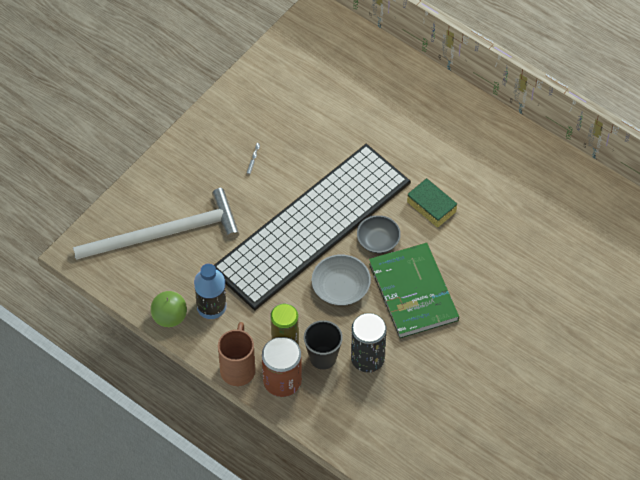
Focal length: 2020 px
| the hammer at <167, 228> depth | 4.03 m |
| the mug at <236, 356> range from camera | 3.90 m |
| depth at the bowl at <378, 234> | 4.05 m |
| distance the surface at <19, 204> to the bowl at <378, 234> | 1.30 m |
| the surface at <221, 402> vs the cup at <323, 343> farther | the surface at <221, 402> |
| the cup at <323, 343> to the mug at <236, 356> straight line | 0.17 m |
